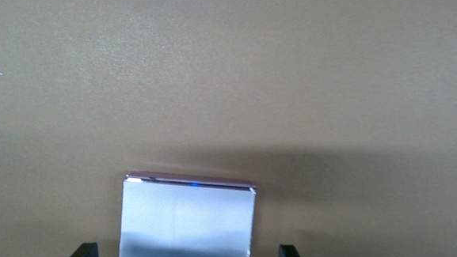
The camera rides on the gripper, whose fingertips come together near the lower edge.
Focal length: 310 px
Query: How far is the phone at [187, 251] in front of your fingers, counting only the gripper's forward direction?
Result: 0.4in.
